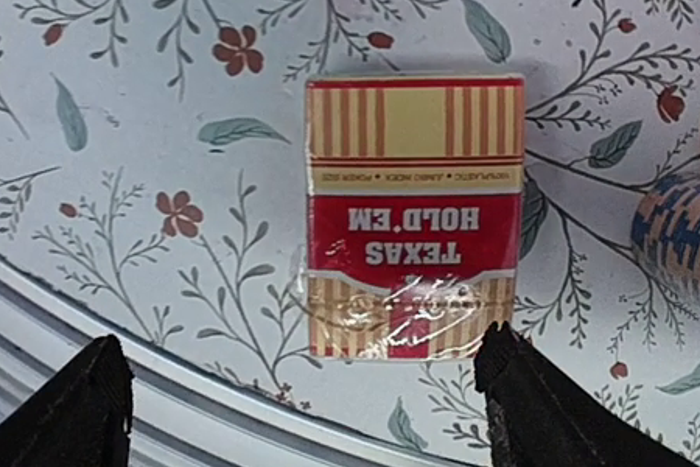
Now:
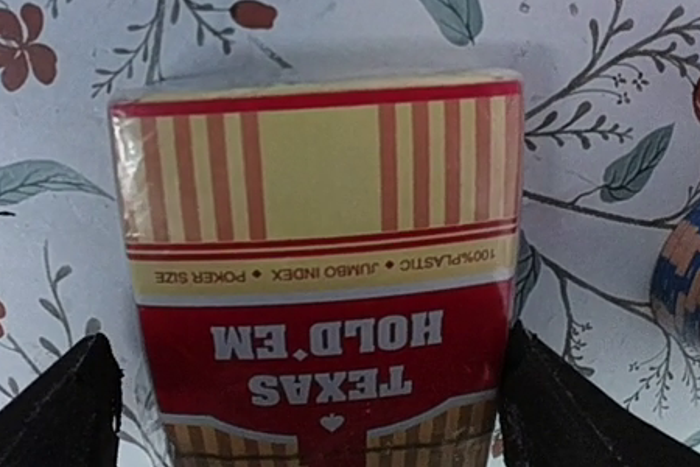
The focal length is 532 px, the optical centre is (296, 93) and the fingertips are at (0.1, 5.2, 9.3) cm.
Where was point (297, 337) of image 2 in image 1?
[396, 217]
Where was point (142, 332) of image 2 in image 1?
[308, 213]
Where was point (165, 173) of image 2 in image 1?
[333, 119]
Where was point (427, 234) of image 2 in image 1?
[470, 159]
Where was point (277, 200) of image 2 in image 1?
[391, 135]
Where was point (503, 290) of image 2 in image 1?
[514, 200]
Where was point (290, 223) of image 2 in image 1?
[397, 148]
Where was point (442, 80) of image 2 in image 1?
[479, 76]
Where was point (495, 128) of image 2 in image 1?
[507, 103]
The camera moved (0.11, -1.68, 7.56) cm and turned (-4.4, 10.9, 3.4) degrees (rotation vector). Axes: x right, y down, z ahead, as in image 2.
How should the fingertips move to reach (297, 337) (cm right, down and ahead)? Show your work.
Same point in image 1: (396, 217)
Lens distortion: large, but it mostly cancels out here
Corrected for the turn = (396, 217) rotated by (4.4, -10.9, -3.4) degrees = (299, 170)
Parallax in y = 170 - 337 = -167 px
Pixels from centre = 170 - 93 = 77 px
Depth = (focal length * move down - pixels from centre * move ahead) / parallax = (532 * (-1.68) - 77 * 7.56) / (-167) = (-893.76 - 582.12) / (-167) = -1475.88 / (-167) = 8.8 cm
Right of the camera: about 0.0 cm
Down from the camera: about 4.4 cm
From the fingertips = (right, down, depth) - fingertips = (0.0, 4.4, 8.8) - (0.1, 5.2, 9.3) = (-0.1, -0.8, -0.5) cm
Between the fingers? yes
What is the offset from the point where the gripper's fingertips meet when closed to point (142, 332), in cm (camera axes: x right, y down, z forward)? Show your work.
Same point in image 1: (308, 213)
Lens distortion: too large to triangulate
Estimated depth: about 8.1 cm
Right of the camera: about -2.6 cm
Down from the camera: about 4.0 cm
From the fingertips = (right, down, depth) - fingertips = (-2.6, 4.0, 8.1) - (0.1, 5.2, 9.3) = (-2.7, -1.2, -1.2) cm
Between the fingers? maybe
